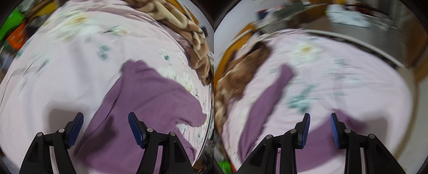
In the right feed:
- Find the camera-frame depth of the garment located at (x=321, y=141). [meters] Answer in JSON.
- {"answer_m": 0.206}
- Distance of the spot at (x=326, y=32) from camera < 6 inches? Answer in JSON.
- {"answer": false}
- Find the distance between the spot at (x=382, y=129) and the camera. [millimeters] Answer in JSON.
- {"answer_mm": 167}
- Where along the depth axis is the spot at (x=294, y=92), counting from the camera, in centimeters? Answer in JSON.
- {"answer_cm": 31.1}
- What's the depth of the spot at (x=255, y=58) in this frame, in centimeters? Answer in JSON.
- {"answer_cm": 42.2}
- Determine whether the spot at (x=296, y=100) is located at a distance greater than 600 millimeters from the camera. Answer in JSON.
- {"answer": false}
